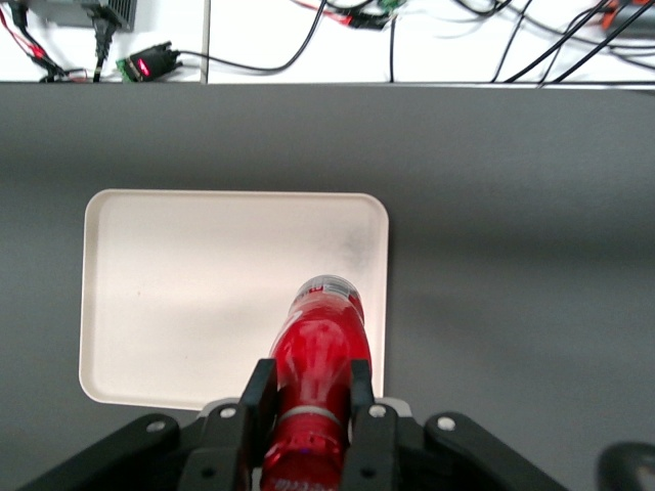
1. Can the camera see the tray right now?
yep
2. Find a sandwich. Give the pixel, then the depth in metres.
I can't find the sandwich in this picture.
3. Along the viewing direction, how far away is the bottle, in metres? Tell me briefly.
Looks like 0.167 m.
